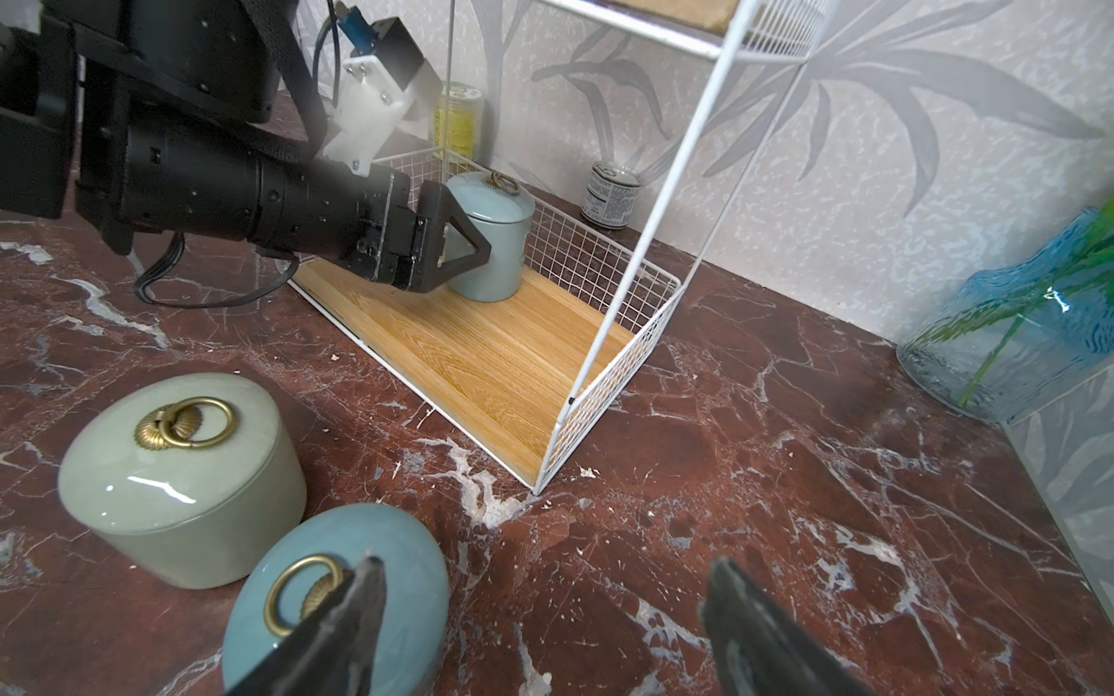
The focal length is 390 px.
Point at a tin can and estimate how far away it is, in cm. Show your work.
Location: (612, 182)
Opposite edges: (587, 186), (634, 204)
Size in pixels = sqrt((634 - 587)^2 + (204 - 186)^2) = 50 px
True size: about 7.0 cm
Distance = focal length * true size / size in pixels = 390 * 7.0 / 50 = 54.6 cm
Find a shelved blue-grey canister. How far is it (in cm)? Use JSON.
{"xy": [493, 199], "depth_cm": 33.5}
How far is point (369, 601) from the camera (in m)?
0.086
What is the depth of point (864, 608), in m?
0.271
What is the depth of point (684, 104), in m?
0.514
